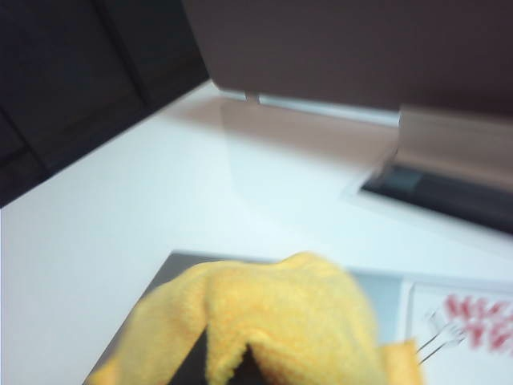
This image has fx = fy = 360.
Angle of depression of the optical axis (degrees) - 36°
